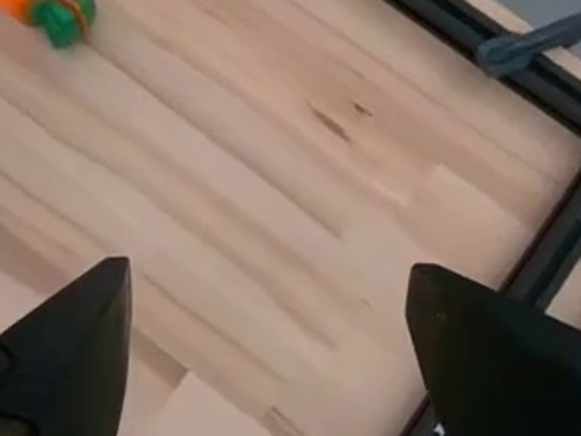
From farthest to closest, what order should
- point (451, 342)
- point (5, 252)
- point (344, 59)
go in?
1. point (344, 59)
2. point (5, 252)
3. point (451, 342)

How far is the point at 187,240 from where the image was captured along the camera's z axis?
380mm

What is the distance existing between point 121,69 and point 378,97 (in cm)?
15.6

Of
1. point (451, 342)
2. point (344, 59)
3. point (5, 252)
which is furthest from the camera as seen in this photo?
point (344, 59)

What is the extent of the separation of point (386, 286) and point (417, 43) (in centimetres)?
14.7

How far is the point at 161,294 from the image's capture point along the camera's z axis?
376 millimetres

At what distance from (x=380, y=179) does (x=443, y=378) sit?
0.301m

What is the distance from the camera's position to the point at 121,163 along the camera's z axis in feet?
1.244

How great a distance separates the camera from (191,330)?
0.377 meters

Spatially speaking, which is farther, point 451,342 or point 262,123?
point 262,123

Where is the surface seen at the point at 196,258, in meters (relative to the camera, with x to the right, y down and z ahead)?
(-0.056, 0.023, 0.380)

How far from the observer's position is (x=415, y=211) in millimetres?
398

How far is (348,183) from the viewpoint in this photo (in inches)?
15.54

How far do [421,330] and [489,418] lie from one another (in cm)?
2.1

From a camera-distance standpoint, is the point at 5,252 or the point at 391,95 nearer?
the point at 5,252

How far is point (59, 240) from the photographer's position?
371 millimetres

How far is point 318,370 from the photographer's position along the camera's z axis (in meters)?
0.384

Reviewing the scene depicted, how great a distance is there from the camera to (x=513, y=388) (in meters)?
0.085

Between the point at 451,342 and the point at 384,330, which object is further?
the point at 384,330

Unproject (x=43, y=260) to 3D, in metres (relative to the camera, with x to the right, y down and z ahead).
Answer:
(-0.144, 0.025, 0.369)

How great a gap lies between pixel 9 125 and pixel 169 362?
0.555ft

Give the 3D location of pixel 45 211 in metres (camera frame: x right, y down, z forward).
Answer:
(-0.144, -0.003, 0.371)

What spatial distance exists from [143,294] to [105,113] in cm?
11.0
